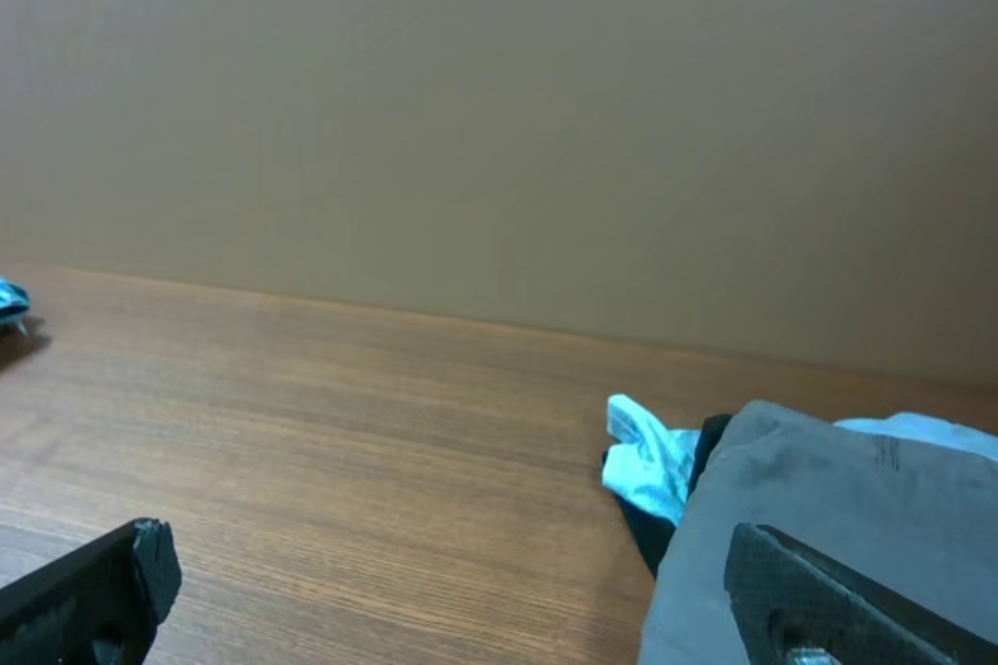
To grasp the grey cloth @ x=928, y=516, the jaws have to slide right.
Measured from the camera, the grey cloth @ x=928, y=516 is 345 millimeters away.
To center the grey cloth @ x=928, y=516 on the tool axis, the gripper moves 275 millimeters to the right and 170 millimeters down.
